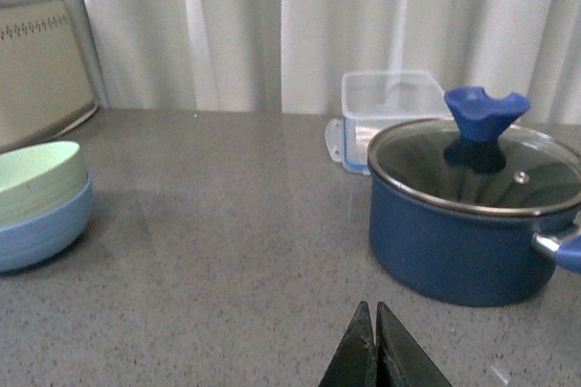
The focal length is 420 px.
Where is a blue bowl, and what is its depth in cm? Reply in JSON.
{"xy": [27, 243], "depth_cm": 31.7}
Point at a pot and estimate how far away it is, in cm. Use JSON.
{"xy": [439, 220], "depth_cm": 27.4}
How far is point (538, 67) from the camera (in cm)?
64.5
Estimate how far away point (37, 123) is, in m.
0.56
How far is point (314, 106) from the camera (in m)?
0.69
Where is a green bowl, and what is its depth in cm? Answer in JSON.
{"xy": [37, 178], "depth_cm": 30.3}
